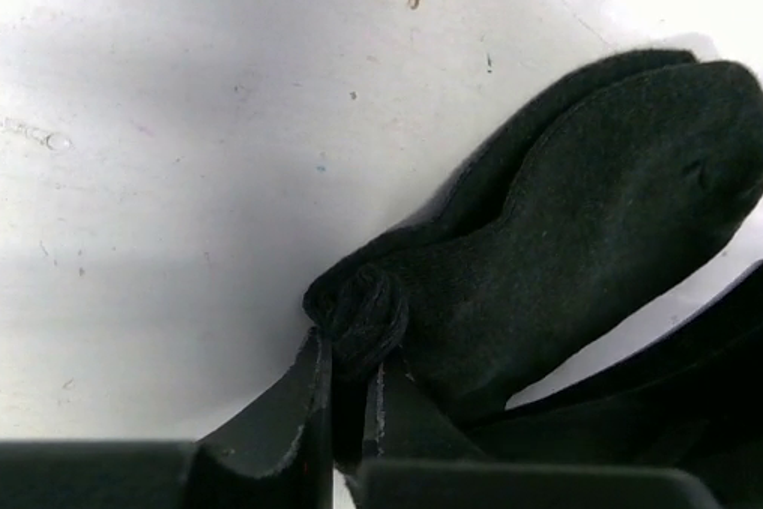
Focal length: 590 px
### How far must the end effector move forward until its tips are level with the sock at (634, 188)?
4.7 centimetres

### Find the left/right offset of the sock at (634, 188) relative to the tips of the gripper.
7.8 centimetres to the right

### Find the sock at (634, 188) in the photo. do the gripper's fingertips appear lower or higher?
lower

